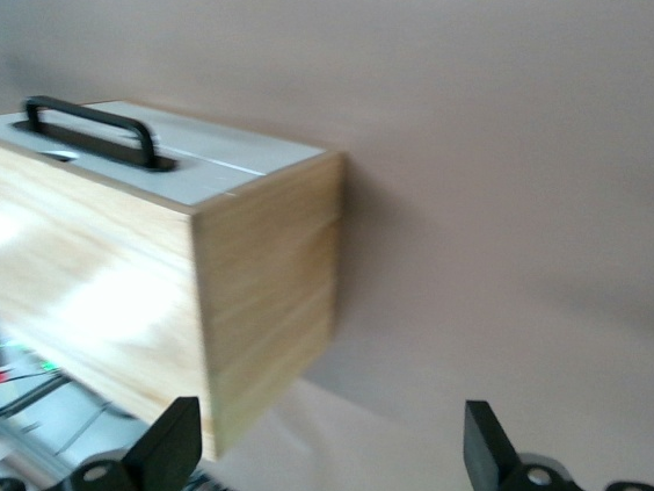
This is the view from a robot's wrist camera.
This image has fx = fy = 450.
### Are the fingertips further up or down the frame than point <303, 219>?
Down

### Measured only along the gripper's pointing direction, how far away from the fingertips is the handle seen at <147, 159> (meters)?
0.223 meters

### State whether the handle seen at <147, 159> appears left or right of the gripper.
Left

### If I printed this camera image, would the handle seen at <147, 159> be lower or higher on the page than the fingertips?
Higher

